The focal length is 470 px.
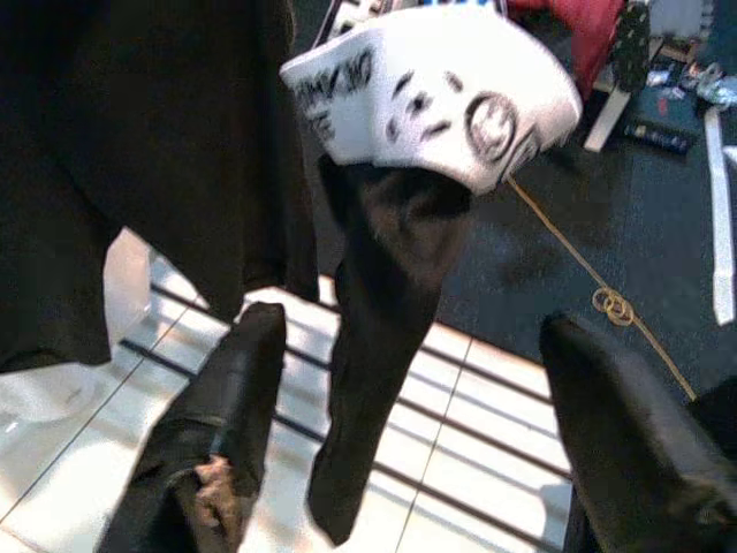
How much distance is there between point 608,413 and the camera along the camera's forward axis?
0.244 ft

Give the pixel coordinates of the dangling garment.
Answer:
(380, 347)

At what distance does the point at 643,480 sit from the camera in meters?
0.066

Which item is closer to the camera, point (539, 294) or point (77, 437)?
point (77, 437)

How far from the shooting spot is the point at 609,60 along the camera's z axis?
101.4 cm

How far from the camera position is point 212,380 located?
7.2cm

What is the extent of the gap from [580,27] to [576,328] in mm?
1107

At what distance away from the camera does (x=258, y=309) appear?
9.5 cm

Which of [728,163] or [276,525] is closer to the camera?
[276,525]

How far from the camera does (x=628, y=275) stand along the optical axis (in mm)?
1046

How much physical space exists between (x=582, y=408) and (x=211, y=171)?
39.7cm

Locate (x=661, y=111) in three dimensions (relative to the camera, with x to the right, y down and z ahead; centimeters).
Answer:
(83.3, -45.7, 131.0)

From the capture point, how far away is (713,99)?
1417 mm

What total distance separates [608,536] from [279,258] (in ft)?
1.580

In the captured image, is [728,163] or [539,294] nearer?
[539,294]

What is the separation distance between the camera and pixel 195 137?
1.271 ft

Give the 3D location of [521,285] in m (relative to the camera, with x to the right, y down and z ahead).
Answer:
(0.331, 0.029, 1.006)

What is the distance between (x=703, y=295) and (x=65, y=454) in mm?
1301
